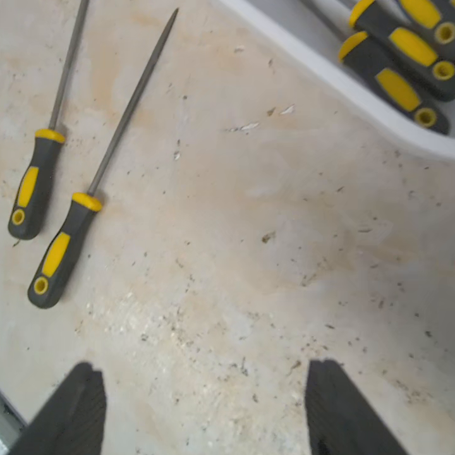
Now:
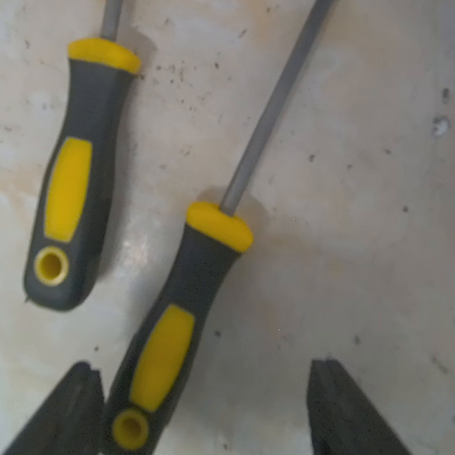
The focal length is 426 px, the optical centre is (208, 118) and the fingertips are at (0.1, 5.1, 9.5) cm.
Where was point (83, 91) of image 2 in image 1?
[38, 148]
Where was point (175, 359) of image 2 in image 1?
[61, 254]
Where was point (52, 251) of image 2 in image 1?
[19, 211]
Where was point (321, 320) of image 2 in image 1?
[131, 246]
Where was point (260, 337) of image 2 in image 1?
[106, 256]
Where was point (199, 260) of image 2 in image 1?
[77, 214]
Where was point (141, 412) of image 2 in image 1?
[45, 278]
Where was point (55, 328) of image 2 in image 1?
[23, 257]
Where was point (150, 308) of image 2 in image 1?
[55, 235]
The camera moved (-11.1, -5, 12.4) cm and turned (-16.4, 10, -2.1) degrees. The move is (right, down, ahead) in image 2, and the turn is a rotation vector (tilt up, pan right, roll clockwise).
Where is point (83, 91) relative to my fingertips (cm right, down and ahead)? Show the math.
Match in image 1: (38, 148)
Lens distortion: small
Corrected for the turn = (38, 148) rotated by (16.4, -10, 2.1) degrees = (-60, 13)
Disparity in x = -60 − 83 = -143 px
Pixels from centre = -60 − 208 = -268 px
Depth = (focal length × move right − pixels from centre × move ahead) ÷ disparity = (426 × (-11.1) − (-268) × 12.4) ÷ (-143) = (-4728.6 − (-3323.2)) ÷ (-143) = -1405.4 ÷ (-143) = 9.8 cm
Right of the camera = (x − centre x) × depth ÷ focal length = (83 − 208) × 9.8 ÷ 426 = -2.9 cm
Down from the camera = (y − centre y) × depth ÷ focal length = (91 − 118) × 9.8 ÷ 426 = -0.6 cm
From the fingertips = (right, down, depth) − fingertips = (-2.9, -0.6, 9.8) − (0.1, 5.1, 9.5) = (-3.0, -5.7, 0.3) cm
Between the fingers? no
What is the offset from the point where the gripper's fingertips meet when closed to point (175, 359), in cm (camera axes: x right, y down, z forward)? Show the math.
Match in image 1: (61, 254)
Lens distortion: small
Corrected for the turn = (61, 254) rotated by (16.4, -10, 2.1) degrees = (-22, 126)
Disparity in y = 126 − 359 = -233 px
Pixels from centre = 126 − 118 = 8 px
Depth = (focal length × move down − pixels from centre × move ahead) ÷ disparity = (426 × (-5) − 8 × 12.4) ÷ (-233) = (-2130 − 99.2) ÷ (-233) = -2229.2 ÷ (-233) = 9.6 cm
Right of the camera ≈ -0.7 cm
Down from the camera ≈ 5.0 cm
From the fingertips = (right, down, depth) − fingertips = (-0.7, 5.0, 9.6) − (0.1, 5.1, 9.5) = (-0.8, -0.1, 0.1) cm
Between the fingers? yes
